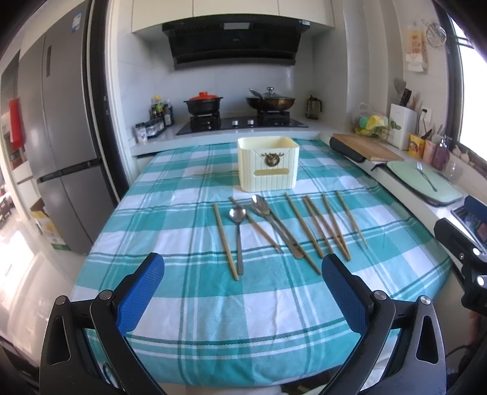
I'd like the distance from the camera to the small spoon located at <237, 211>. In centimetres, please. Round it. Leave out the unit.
42
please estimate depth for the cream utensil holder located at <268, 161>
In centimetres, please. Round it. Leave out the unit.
47
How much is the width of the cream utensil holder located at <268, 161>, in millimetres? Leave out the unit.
160
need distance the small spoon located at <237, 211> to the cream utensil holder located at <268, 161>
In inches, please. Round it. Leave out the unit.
6
